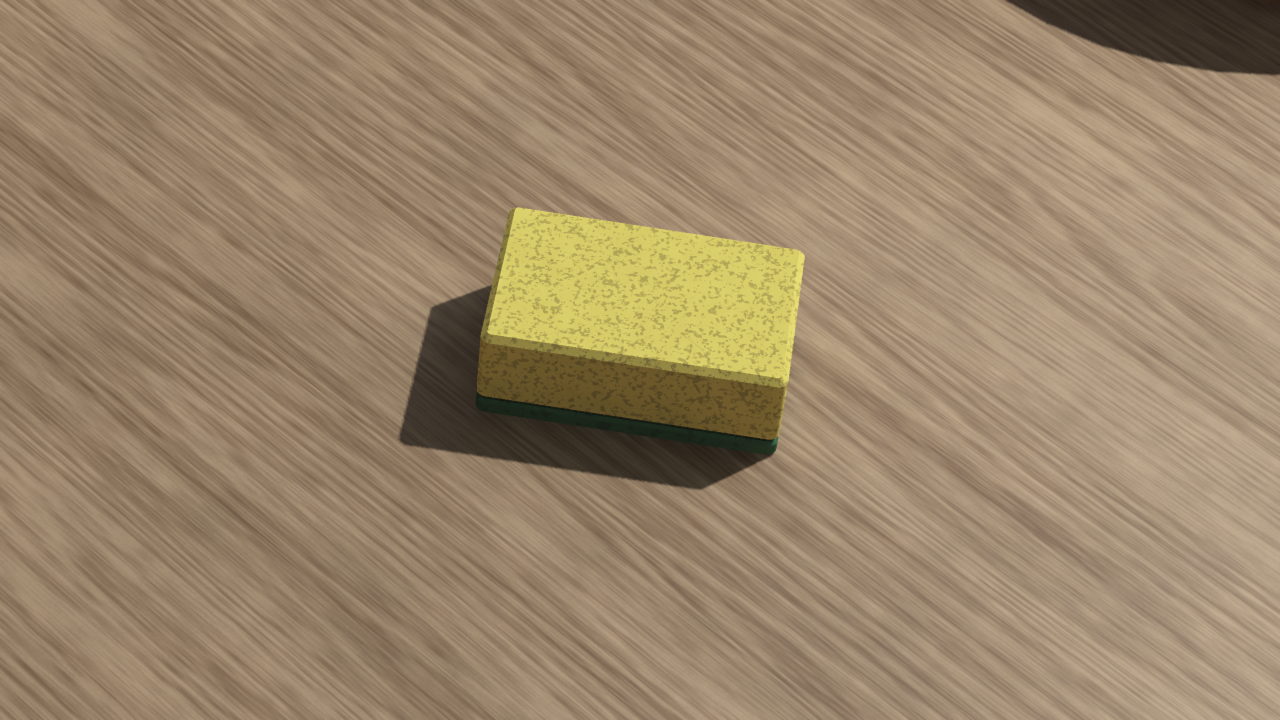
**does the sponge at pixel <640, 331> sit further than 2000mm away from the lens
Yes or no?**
no

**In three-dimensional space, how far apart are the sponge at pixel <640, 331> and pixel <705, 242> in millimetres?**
47

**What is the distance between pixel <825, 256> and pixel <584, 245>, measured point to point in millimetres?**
97

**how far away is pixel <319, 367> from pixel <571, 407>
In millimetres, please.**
82

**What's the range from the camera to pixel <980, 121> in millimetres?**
1132

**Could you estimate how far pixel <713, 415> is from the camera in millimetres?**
1000

